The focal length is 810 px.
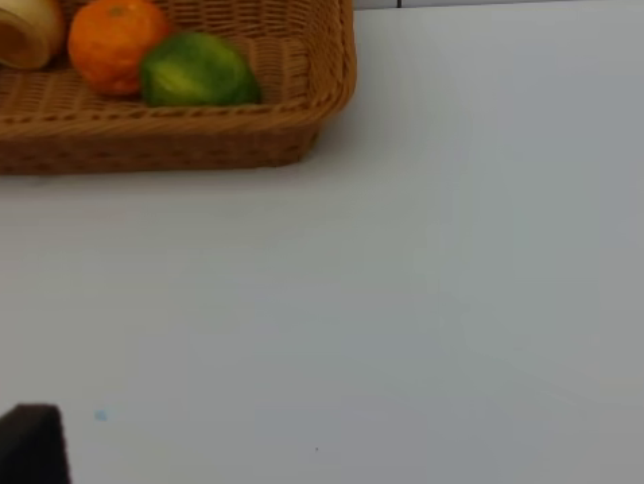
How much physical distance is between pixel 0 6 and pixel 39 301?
21.3 centimetres

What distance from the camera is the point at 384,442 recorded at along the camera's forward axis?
0.41 meters

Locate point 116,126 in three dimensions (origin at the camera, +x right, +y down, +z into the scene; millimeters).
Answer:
(-121, -68, 481)

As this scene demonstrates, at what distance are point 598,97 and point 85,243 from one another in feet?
1.20

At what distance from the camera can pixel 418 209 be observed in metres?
0.51

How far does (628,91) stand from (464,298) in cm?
22.9

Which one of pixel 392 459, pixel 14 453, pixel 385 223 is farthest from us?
pixel 385 223

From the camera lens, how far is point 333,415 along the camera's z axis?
1.375ft

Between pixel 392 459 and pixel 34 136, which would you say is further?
pixel 34 136

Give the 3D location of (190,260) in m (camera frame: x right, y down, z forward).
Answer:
(-0.080, 0.011, 0.495)

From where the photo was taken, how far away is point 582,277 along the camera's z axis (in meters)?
0.47

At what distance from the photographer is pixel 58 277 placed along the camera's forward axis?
1.614ft

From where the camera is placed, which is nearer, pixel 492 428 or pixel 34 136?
pixel 492 428

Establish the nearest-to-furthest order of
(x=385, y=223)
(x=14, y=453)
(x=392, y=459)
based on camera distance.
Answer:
1. (x=14, y=453)
2. (x=392, y=459)
3. (x=385, y=223)

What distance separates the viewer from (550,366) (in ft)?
1.42

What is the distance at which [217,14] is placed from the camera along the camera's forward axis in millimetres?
623

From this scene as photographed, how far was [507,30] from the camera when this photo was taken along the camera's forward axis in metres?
0.64

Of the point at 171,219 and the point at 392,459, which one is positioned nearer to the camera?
the point at 392,459

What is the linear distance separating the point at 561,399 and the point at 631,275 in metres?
0.10

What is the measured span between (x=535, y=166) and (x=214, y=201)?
0.21m

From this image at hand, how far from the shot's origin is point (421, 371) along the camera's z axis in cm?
43.4

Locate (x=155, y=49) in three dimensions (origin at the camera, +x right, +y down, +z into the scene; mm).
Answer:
(-107, -124, 527)

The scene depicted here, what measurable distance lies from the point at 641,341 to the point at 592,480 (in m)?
0.09
